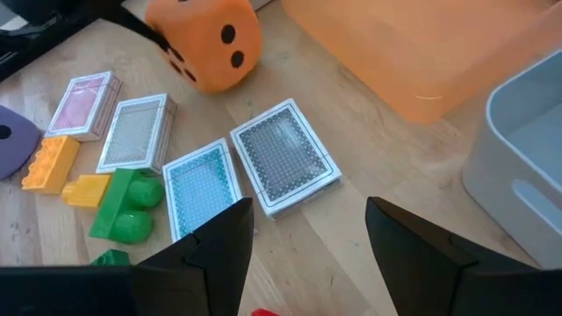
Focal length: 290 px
To move the small yellow plastic brick at (x=44, y=181) away from the middle of the image, do I slide it right or left?
left
Does hugging the left side of the frame give less or more clearance from the orange bin at (x=430, y=51) than hugging the right side?
more
